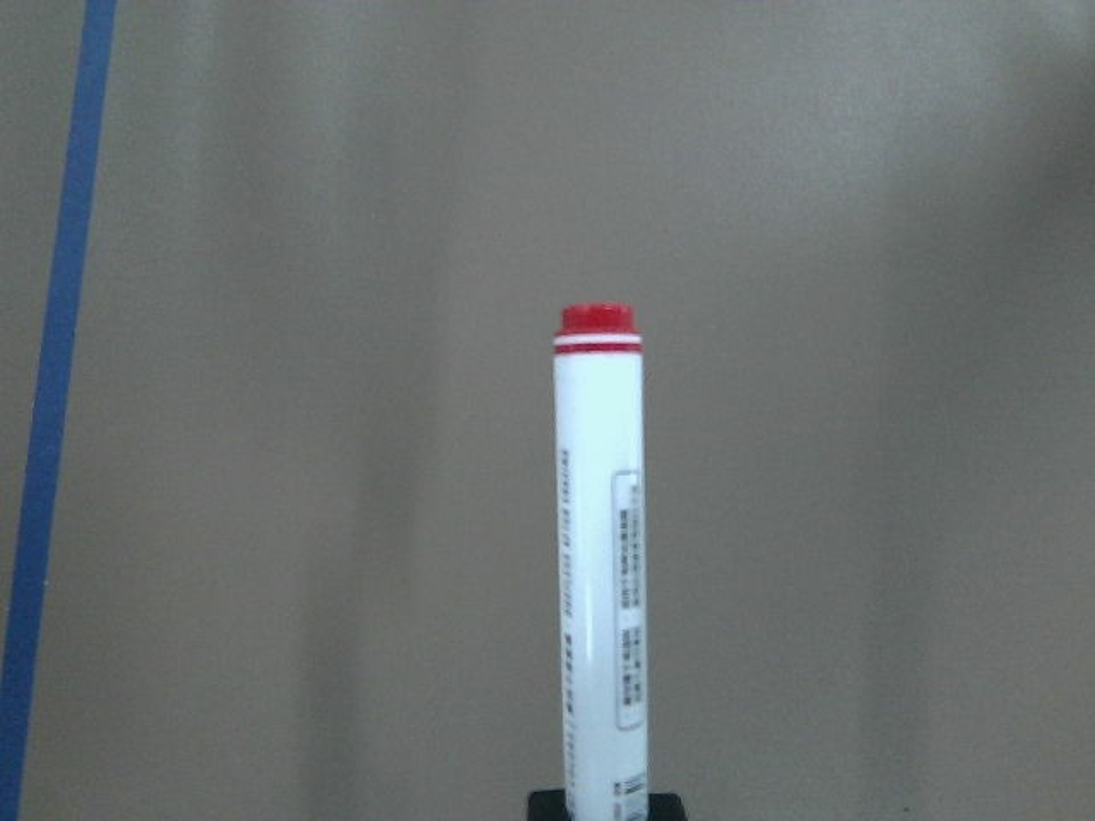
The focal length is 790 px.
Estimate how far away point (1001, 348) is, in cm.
27.0
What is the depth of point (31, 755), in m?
0.243
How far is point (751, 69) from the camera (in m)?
0.266
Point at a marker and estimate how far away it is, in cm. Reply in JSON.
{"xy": [599, 342], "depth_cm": 12.1}
